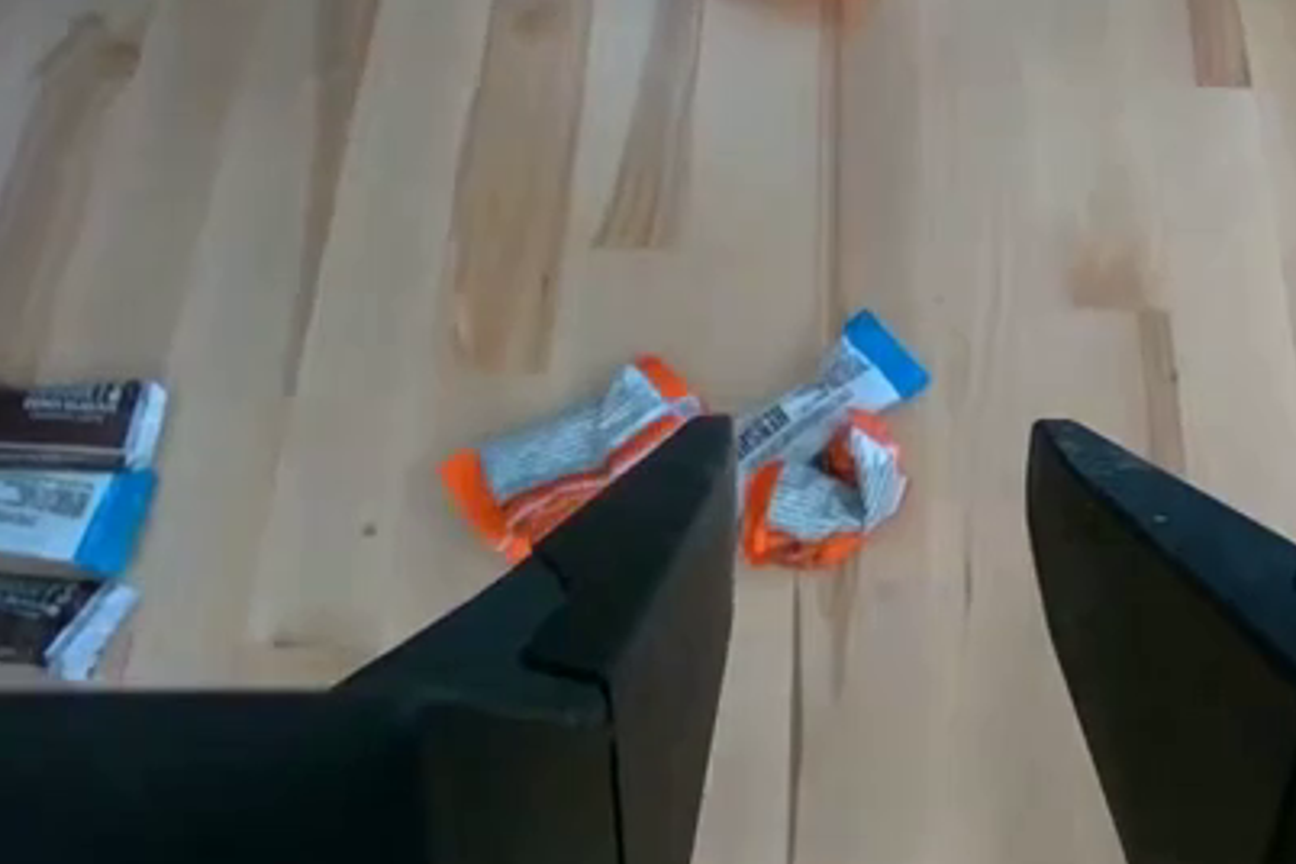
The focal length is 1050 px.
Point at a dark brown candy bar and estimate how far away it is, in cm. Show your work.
Location: (82, 423)
Opposite edges: (41, 388), (41, 469)
Span in the image = 469 - 388 = 81 px
Actual span: about 2.7 cm
Distance = focal length * actual span / span in the image = 1050 * 2.7 / 81 = 35.0 cm
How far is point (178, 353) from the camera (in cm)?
36.3
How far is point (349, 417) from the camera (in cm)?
35.6
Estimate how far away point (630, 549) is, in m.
0.076
